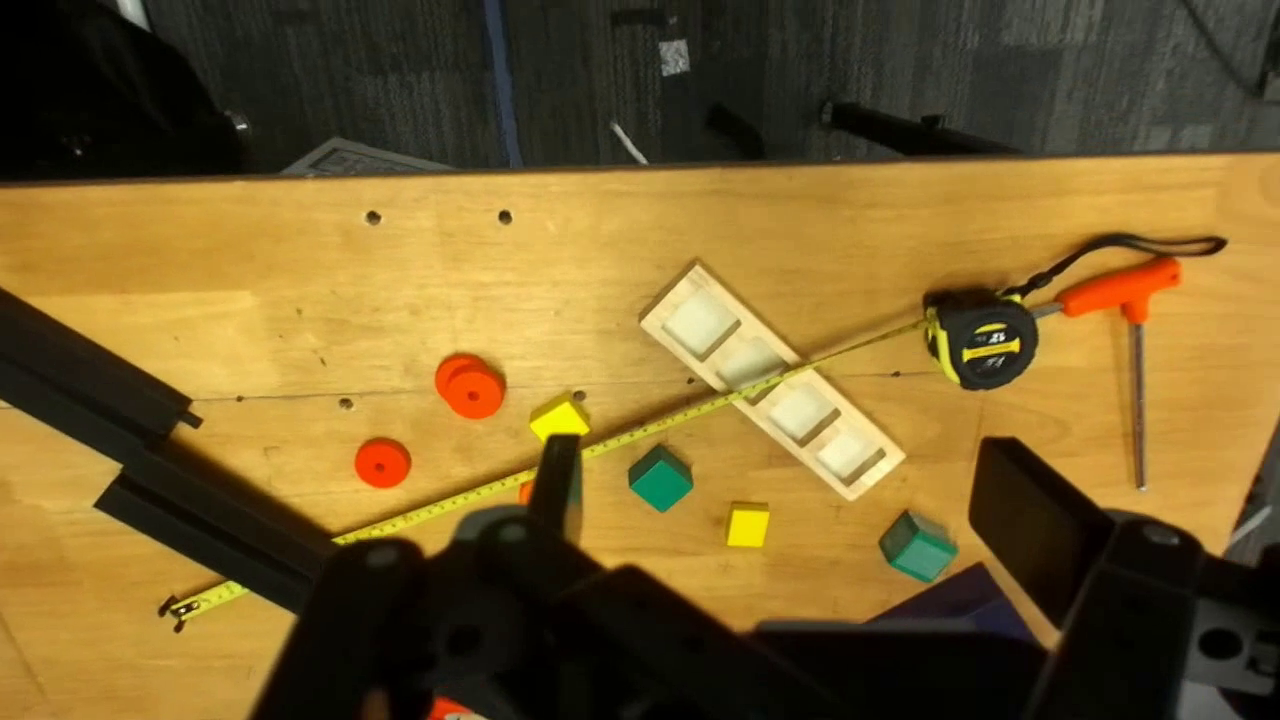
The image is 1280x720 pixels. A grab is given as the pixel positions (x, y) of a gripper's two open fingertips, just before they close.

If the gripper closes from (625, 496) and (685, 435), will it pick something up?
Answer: Yes

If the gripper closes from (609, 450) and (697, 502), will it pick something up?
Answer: Yes

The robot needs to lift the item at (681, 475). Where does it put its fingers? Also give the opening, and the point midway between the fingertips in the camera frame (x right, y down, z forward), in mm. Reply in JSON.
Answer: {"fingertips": [[620, 487], [701, 453]], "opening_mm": 65, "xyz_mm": [12, 77, 529]}

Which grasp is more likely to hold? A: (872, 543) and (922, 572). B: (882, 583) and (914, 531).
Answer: A

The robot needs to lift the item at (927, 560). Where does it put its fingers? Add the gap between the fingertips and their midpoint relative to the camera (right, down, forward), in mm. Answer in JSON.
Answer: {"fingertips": [[866, 546], [962, 534]], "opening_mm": 74, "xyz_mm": [208, 136, 565]}

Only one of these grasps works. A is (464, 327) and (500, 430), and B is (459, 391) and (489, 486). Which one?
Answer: A

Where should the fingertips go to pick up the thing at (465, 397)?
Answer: [[418, 344], [521, 420]]

